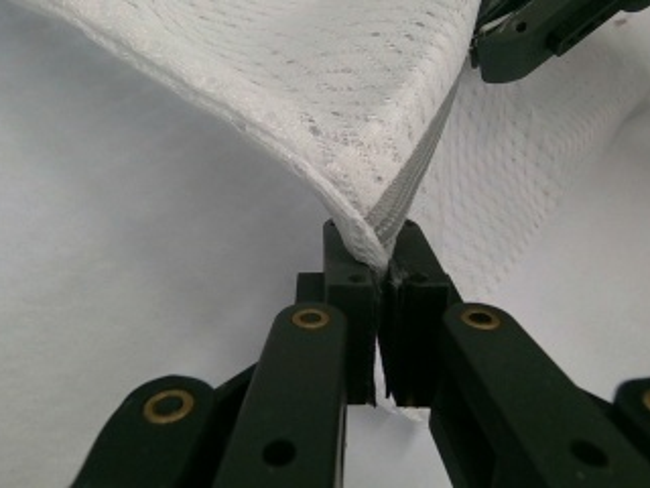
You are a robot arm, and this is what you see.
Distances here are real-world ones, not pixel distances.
So how far is pixel <630, 393> from pixel <518, 118>? 16.2 centimetres
How far is pixel <137, 70> located from pixel <510, 468>? 12.3 centimetres
Pixel <510, 468> is how far from the camera? 5.1 centimetres
